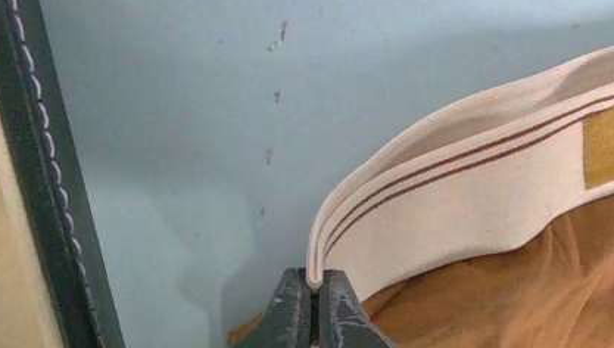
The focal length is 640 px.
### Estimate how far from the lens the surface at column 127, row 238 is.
15.9 cm.

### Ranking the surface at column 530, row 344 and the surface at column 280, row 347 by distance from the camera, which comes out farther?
The surface at column 530, row 344.

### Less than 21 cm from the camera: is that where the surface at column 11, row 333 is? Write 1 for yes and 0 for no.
1

